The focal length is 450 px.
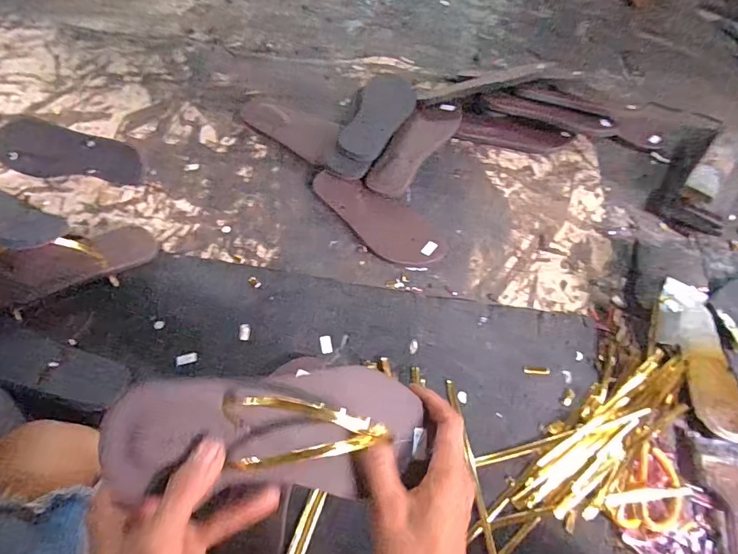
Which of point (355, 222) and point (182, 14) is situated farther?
point (182, 14)

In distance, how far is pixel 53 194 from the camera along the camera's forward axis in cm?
74.6

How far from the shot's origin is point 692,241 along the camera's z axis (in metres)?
0.741

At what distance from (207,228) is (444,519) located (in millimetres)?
571

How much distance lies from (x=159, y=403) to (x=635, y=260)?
0.711 m

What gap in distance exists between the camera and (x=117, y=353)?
592mm

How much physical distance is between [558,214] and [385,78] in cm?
43.0

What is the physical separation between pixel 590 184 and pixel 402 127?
1.130 ft

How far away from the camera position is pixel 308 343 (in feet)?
2.039

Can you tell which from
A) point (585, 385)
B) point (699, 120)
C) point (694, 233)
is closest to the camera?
point (585, 385)

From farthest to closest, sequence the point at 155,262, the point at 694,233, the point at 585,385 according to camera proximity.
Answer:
the point at 694,233 → the point at 155,262 → the point at 585,385

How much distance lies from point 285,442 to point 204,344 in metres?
0.340

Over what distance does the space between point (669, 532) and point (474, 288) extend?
0.376 m

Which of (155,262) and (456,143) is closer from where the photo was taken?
(155,262)

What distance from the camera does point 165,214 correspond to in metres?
0.738

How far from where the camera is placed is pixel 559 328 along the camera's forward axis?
642 mm

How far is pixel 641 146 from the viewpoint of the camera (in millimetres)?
837

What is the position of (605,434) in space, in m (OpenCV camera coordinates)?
(0.297, 0.198, 0.564)

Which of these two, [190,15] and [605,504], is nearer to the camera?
[605,504]

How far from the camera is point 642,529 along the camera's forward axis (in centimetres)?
53.5

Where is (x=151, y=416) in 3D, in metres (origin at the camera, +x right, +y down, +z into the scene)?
(-0.140, 0.090, 0.290)

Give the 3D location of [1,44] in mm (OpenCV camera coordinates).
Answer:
(-731, -463, 893)

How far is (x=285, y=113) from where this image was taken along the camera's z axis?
84.7 centimetres
